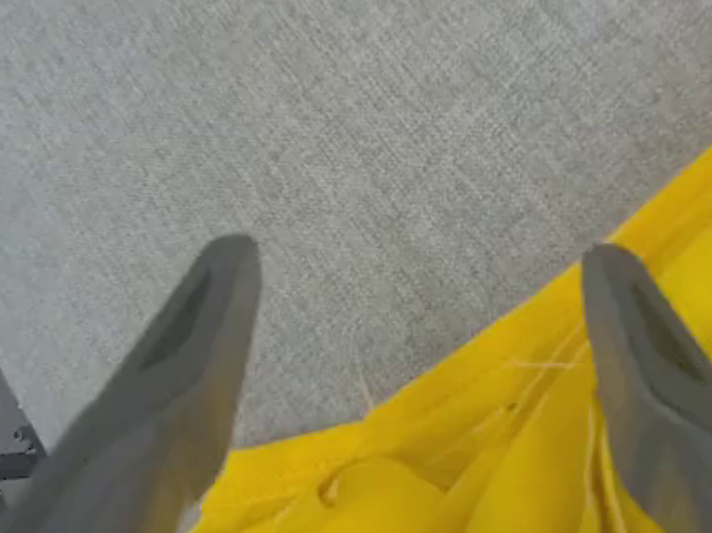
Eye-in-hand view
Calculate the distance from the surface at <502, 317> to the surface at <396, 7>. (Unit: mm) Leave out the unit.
63
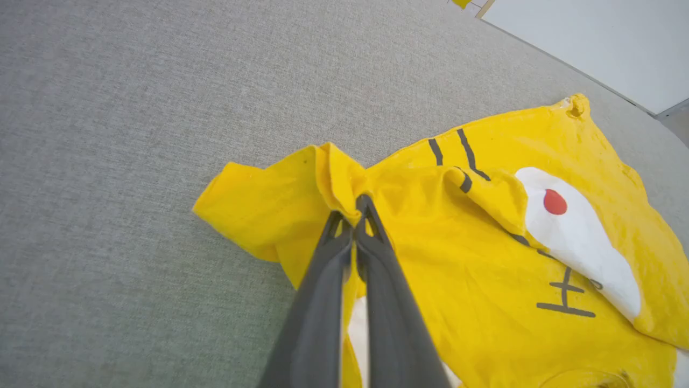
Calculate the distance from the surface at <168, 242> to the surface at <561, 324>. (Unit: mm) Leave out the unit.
245
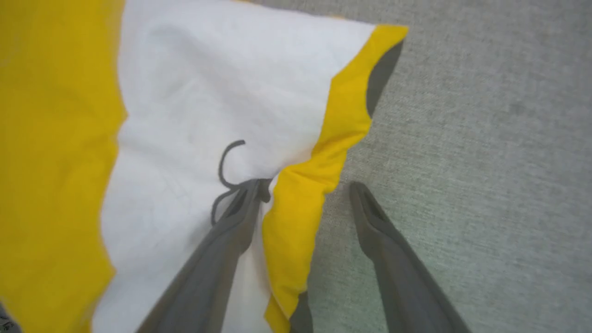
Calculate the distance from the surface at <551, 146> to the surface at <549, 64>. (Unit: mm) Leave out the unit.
38
